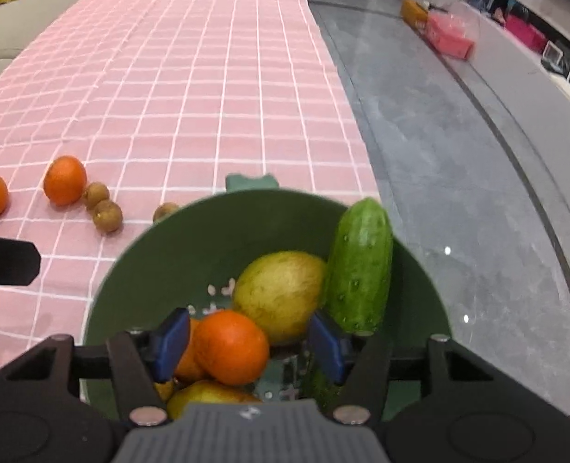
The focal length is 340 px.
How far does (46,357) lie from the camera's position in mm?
67

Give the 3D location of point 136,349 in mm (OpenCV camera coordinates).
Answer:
(-39, 31, 81)

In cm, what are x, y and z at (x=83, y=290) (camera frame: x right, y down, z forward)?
(-15.9, 4.7, 23.9)

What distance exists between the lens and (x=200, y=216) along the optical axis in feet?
0.668

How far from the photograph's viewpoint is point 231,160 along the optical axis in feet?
1.107

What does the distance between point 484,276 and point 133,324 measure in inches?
34.56

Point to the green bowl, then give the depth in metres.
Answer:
[145, 256], 0.187 metres

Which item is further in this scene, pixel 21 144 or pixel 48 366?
pixel 21 144

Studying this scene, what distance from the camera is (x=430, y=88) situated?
1329mm

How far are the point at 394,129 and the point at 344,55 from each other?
1.769ft

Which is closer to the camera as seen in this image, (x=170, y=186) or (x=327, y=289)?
(x=327, y=289)

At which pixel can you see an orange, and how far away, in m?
[230,348], 0.162 m

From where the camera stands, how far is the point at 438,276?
2.584 feet

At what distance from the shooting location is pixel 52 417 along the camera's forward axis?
0.047 meters

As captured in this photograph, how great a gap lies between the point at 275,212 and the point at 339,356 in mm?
135

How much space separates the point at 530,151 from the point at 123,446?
1.636 meters

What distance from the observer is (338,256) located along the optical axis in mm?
184

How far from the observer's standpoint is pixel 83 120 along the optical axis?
1.158 ft

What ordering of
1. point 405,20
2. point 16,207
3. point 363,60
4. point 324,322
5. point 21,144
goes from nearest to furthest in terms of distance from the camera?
point 324,322 < point 16,207 < point 21,144 < point 363,60 < point 405,20
